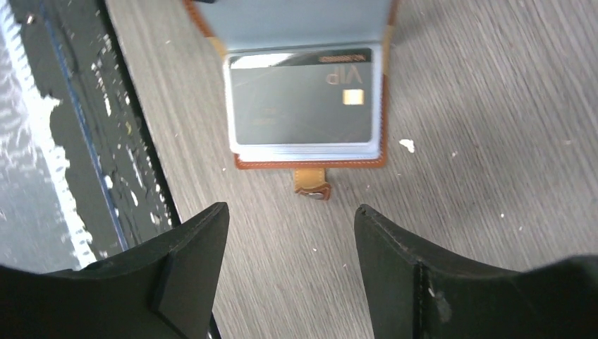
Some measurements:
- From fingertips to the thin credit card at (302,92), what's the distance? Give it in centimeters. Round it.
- ~8 centimeters
